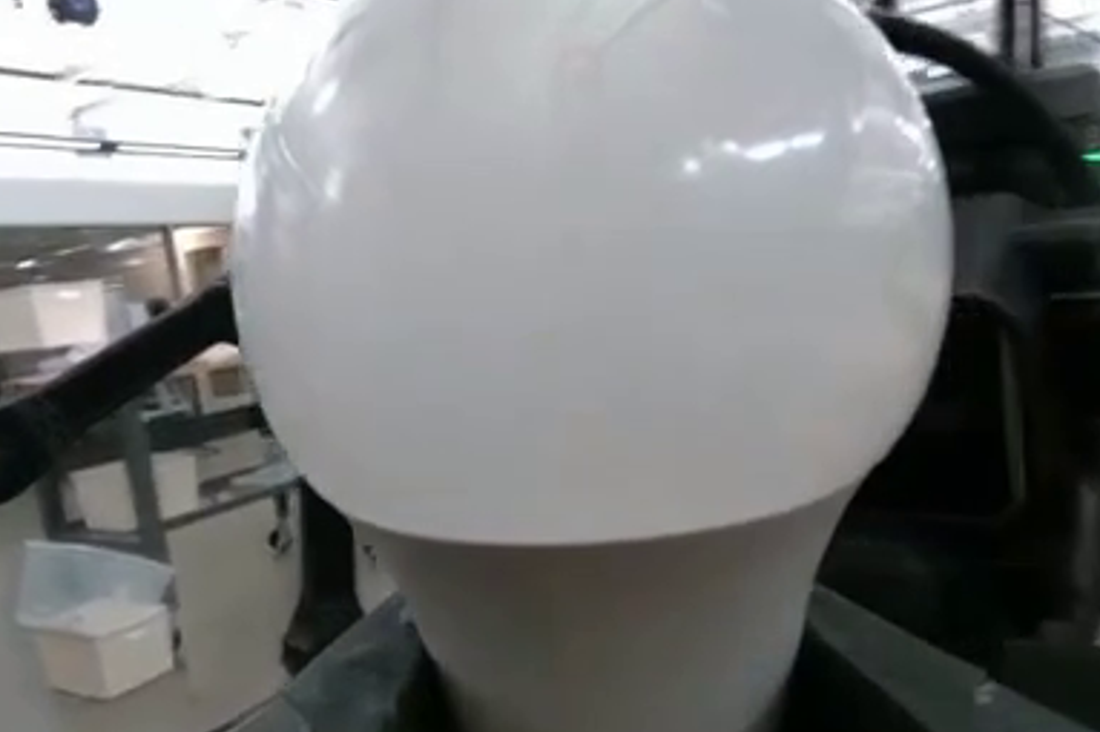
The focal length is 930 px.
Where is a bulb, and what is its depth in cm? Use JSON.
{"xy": [593, 251], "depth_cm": 5.9}
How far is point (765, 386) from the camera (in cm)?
6.1
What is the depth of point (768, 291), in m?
0.060
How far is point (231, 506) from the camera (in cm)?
340.6
